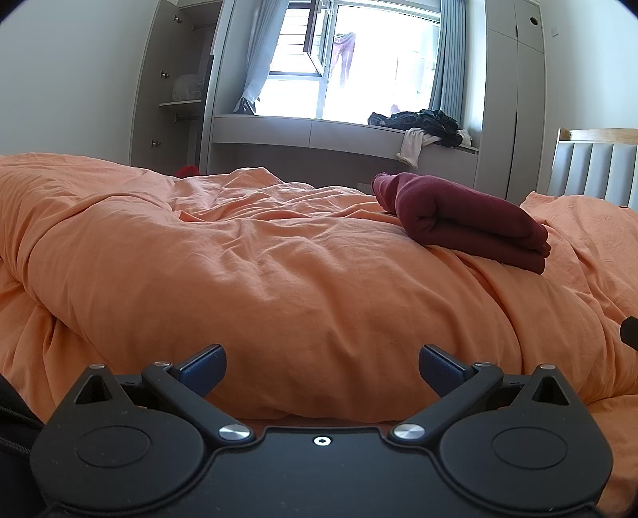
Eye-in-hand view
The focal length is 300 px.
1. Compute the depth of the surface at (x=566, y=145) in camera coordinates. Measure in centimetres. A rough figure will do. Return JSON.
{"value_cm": 111}
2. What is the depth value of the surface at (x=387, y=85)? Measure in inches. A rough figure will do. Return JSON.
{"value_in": 86}
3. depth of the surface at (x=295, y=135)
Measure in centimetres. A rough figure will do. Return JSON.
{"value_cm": 178}
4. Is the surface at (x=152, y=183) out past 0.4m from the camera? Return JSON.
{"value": true}
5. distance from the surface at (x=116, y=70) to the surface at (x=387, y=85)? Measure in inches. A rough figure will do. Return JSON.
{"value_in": 84}
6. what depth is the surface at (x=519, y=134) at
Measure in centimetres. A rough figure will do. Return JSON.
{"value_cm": 161}
